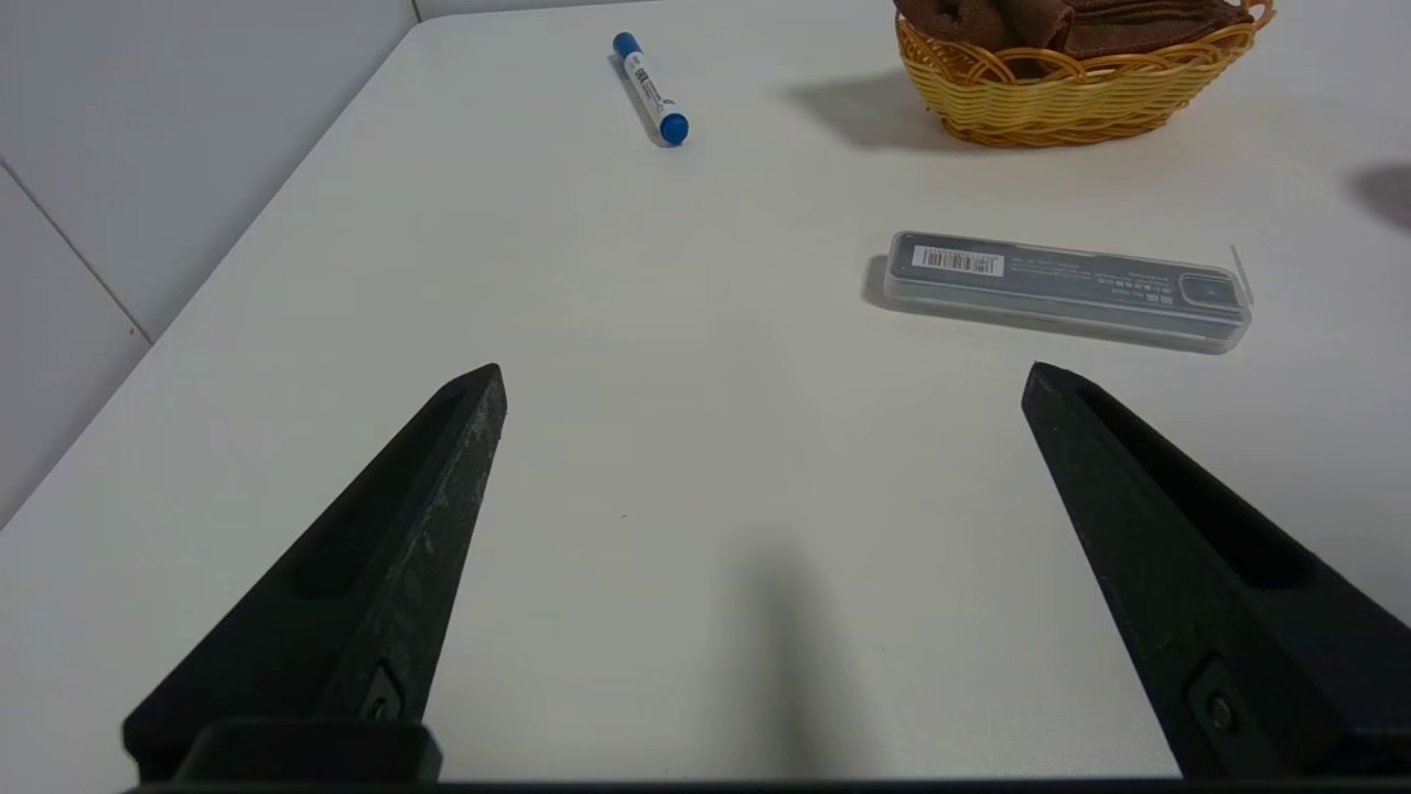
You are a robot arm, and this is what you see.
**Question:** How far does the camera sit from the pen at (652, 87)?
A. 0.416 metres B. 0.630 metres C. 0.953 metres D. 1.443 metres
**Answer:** A

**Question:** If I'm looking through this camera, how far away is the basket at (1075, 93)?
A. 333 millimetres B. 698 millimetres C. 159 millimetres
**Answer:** A

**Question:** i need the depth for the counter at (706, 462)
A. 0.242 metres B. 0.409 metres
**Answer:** A

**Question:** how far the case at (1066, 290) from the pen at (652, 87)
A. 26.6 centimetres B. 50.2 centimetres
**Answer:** A

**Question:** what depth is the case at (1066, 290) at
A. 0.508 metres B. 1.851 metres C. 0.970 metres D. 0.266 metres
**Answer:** D

